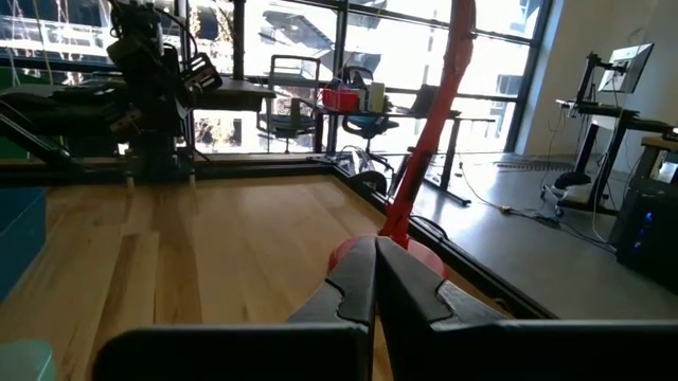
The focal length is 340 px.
1. Kindly provide the distance between the spot at <393, 221> and the spot at <12, 115>. Answer in feet. Digits only.
2.2
2. Estimate the camera's range to the spot at <608, 134>. Answer in feet. Digits only.
10.7
3. Can you tell how far the spot at <315, 30> is from the camera, in feet? Digits only.
11.4
4. Now determine: the spot at <629, 85> or the spot at <393, 221>, which is farther from the camera?
spot at <629, 85>
